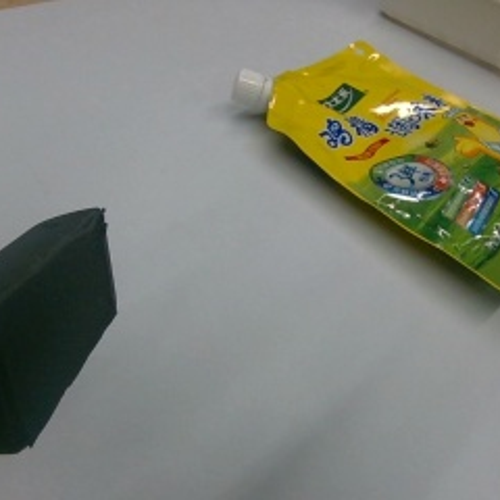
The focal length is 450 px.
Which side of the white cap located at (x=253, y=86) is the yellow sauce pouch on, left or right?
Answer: Right
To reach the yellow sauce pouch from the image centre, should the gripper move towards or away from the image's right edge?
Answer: Towards
